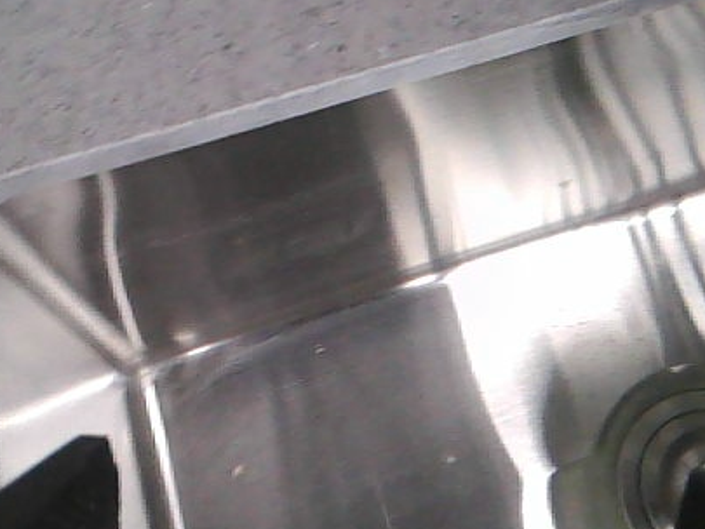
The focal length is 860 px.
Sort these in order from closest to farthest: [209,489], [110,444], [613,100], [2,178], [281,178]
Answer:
[110,444] < [2,178] < [281,178] < [613,100] < [209,489]

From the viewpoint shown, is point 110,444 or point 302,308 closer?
point 110,444

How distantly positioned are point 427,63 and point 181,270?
0.489ft

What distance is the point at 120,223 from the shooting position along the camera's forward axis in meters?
0.341

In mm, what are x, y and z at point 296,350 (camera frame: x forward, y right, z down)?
(485, -31, 49)

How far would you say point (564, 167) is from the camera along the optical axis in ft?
1.475

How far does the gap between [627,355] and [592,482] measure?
0.078m

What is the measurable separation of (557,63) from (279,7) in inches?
4.58

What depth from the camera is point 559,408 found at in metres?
0.488

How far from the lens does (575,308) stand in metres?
0.510

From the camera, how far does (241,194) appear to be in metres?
0.356

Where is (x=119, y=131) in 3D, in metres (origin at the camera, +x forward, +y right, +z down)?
(0.313, -0.085, -0.048)

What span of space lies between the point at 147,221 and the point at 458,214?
177mm

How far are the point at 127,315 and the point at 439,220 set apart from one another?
16.6 centimetres

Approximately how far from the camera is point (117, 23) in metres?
0.333

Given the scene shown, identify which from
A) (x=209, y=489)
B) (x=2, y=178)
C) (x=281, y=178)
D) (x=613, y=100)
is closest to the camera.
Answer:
(x=2, y=178)

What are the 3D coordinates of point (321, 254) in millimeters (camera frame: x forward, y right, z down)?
(437, -16, -5)

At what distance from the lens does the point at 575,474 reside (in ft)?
1.554

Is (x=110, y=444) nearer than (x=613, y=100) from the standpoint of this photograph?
Yes

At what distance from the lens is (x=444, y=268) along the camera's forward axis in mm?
511

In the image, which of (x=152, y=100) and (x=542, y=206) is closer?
(x=152, y=100)

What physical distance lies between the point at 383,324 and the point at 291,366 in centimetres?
5.8

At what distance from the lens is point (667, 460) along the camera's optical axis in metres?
0.485
